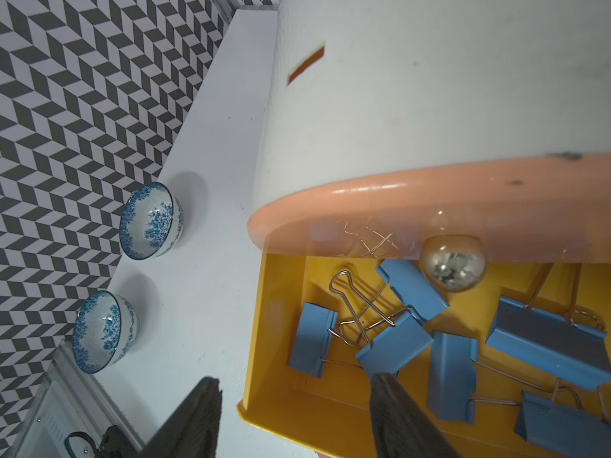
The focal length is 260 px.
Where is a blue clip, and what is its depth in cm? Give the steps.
Pixel: (318, 319)
Endpoints: (296, 335), (330, 344)
Size in pixels = √((330 - 296)² + (344 - 335)²) = 35 px
Actual size ≈ 2.9 cm
Distance from the camera = focal length × actual size / size in pixels = 260 × 2.9 / 35 = 21.5 cm
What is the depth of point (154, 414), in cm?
38.2
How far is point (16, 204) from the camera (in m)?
0.401
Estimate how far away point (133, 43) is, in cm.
44.2
